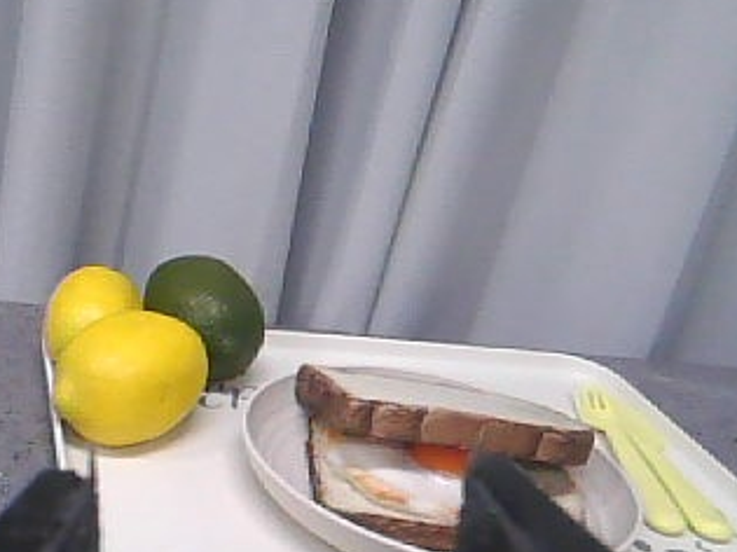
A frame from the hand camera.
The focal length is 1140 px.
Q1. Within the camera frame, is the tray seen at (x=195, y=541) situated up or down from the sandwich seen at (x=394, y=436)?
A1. Down.

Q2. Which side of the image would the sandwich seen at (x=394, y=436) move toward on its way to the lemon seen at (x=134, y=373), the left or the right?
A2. Left.

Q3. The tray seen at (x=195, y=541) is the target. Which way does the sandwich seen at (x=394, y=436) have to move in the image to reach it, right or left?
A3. Left.

